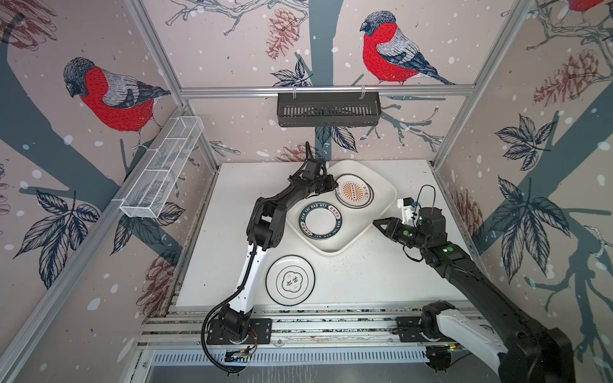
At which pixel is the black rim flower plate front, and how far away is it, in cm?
(290, 280), 84.9 cm
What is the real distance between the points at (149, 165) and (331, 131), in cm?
75.2
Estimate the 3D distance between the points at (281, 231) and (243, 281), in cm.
16.9
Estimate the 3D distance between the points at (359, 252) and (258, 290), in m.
0.416
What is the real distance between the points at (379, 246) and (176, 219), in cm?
84.3
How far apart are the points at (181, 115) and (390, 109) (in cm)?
88.6
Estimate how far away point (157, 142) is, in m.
0.817
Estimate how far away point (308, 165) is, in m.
0.890
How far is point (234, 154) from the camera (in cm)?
122.9
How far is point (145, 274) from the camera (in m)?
0.780
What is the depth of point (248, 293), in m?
0.652
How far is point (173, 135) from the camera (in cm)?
88.1
